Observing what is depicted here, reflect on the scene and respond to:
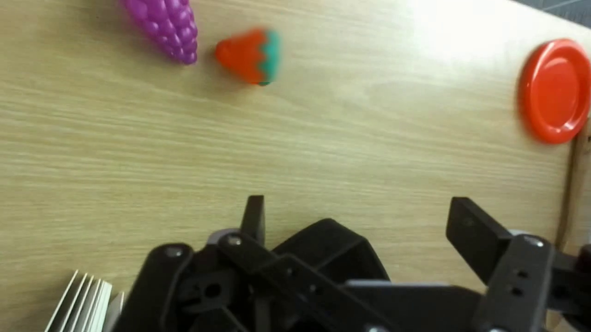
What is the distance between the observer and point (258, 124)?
297 millimetres

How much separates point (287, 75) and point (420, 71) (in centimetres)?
15.2

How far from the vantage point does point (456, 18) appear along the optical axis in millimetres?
370

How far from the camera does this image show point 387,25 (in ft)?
1.105

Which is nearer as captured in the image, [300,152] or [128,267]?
[128,267]

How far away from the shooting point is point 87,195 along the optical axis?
252 mm

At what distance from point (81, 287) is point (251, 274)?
0.227m

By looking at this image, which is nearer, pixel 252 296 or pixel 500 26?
pixel 252 296

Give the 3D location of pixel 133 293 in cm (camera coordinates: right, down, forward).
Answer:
(-4.3, 3.3, 9.0)

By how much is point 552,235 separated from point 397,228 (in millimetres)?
283

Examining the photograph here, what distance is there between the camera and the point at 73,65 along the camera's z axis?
23.9 cm

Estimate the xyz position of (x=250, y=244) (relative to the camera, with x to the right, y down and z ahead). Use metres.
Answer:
(-0.015, 0.026, 0.114)

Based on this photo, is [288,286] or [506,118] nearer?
[288,286]

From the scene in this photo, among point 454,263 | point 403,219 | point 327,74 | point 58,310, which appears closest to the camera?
point 58,310

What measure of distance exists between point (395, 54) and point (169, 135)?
233mm

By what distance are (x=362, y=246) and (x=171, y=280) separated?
222mm

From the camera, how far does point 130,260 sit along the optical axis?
0.269 m

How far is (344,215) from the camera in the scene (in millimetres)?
344

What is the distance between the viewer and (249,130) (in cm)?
29.4

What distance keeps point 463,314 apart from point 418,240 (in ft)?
1.060

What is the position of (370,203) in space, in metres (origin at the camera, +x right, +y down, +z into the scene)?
(0.078, 0.037, 0.355)

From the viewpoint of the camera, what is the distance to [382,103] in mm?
345

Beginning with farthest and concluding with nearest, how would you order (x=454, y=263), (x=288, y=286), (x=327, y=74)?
(x=454, y=263) > (x=327, y=74) > (x=288, y=286)
